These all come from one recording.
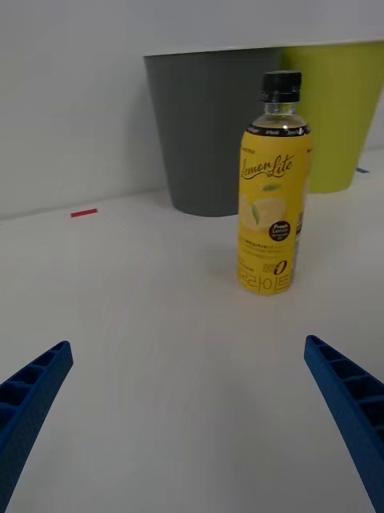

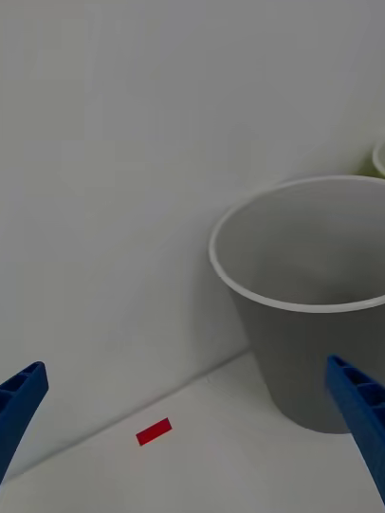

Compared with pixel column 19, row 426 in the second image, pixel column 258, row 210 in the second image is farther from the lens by 309 millimeters.
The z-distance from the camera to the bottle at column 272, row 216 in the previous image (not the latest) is 288 millimeters.
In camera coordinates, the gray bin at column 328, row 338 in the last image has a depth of 300 millimeters.
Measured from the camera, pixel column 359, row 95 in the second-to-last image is 477 millimeters away.
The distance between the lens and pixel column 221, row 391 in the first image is 240 millimeters.
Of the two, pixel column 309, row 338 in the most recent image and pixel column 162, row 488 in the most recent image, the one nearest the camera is pixel column 309, row 338 in the most recent image.
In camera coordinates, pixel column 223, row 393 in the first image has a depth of 237 millimeters.
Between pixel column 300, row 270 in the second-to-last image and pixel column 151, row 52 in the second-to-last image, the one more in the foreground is pixel column 300, row 270 in the second-to-last image.
